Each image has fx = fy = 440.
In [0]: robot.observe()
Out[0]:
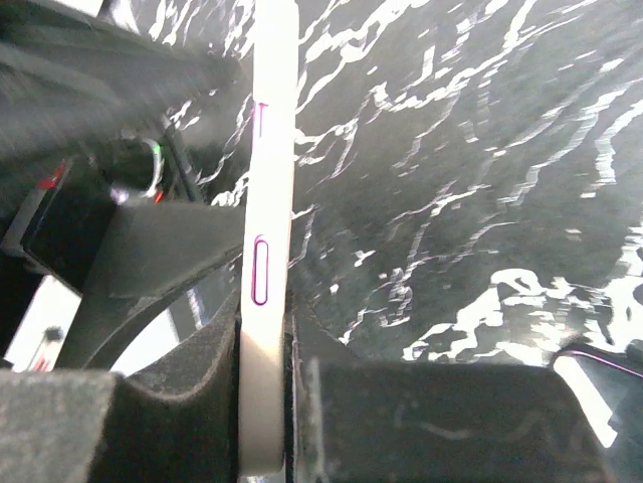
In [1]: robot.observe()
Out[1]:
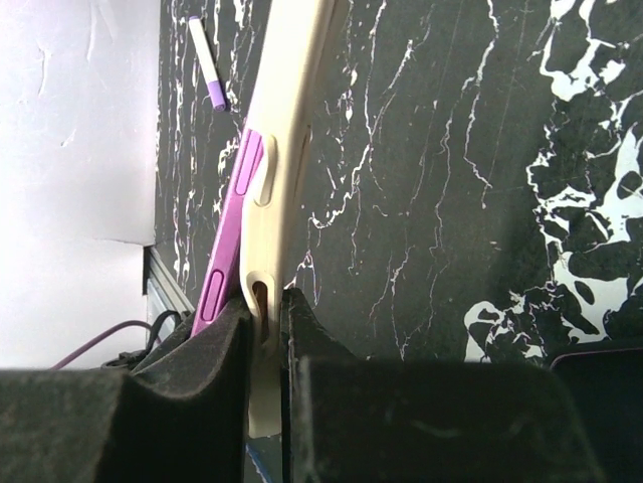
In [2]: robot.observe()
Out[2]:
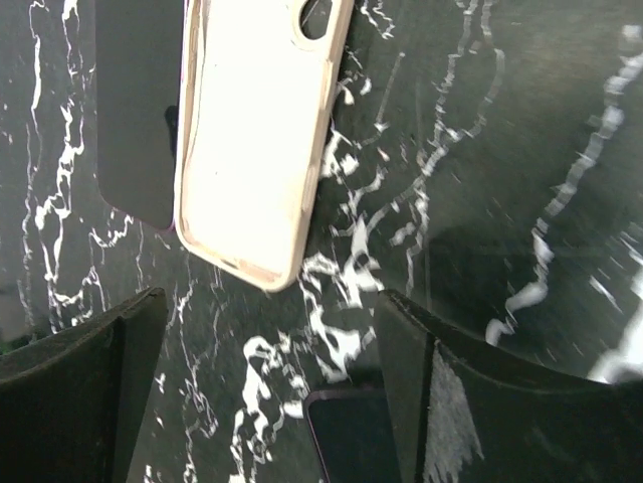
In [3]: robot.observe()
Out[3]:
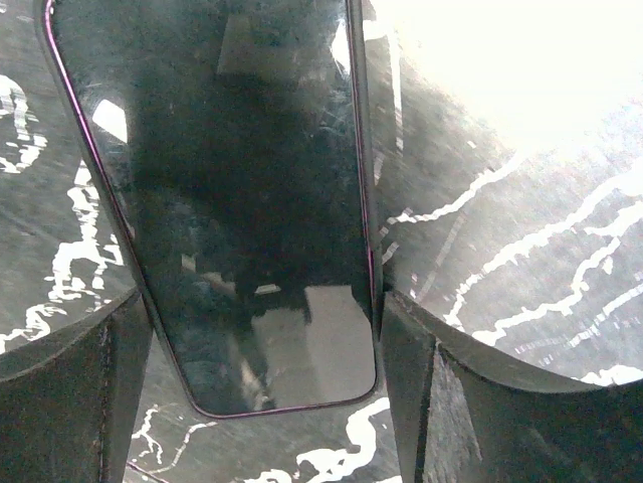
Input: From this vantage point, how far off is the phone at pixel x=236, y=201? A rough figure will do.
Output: about 128 mm
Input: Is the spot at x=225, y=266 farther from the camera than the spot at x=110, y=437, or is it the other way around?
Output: the spot at x=225, y=266
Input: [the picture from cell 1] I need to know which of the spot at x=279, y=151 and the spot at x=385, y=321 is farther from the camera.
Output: the spot at x=385, y=321
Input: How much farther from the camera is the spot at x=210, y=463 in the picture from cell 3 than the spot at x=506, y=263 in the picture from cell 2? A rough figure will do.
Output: 51 mm
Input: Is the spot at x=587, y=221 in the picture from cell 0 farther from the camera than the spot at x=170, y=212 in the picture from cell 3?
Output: yep
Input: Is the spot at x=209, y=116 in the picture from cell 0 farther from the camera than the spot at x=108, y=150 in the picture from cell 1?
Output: nope
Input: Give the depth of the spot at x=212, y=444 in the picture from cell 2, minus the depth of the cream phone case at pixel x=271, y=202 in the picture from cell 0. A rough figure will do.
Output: 159 mm
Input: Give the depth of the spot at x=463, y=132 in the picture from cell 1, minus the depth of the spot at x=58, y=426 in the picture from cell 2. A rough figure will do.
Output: 140 mm
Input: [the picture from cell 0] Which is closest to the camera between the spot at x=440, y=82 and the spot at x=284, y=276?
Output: the spot at x=284, y=276
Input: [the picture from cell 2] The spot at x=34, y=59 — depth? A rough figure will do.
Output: about 276 mm
